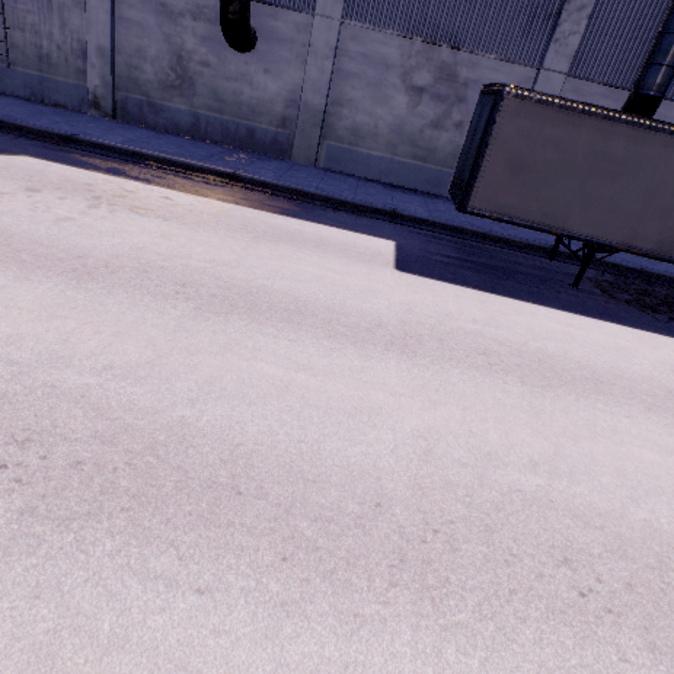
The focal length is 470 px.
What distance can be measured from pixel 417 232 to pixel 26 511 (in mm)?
11865

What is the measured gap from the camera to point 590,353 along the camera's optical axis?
8549 millimetres

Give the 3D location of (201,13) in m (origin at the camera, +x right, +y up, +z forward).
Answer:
(-4.76, 11.38, 16.04)

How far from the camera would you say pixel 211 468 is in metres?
4.37

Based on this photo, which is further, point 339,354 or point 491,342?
point 491,342

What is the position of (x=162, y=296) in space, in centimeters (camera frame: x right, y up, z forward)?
(-264, 62, 700)

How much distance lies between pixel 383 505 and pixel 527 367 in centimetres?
421

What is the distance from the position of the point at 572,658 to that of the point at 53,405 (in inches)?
197

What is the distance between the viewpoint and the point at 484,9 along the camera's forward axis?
15340 millimetres

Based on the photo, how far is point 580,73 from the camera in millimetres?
15978

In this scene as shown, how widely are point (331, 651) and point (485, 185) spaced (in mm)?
10257

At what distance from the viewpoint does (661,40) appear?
46.0 ft

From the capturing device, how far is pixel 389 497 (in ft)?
14.8

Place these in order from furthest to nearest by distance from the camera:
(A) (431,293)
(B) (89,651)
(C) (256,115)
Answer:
(C) (256,115), (A) (431,293), (B) (89,651)

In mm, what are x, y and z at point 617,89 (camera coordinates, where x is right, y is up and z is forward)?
(9838, 8686, 16123)

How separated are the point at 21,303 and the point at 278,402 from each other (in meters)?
3.70

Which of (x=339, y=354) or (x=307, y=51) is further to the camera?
(x=307, y=51)

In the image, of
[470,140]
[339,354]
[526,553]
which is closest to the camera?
[526,553]

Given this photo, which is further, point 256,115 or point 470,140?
point 256,115

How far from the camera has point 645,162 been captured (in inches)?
407

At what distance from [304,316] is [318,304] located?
0.55 metres

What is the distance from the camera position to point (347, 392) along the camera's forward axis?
587 centimetres

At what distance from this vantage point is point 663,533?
489 centimetres
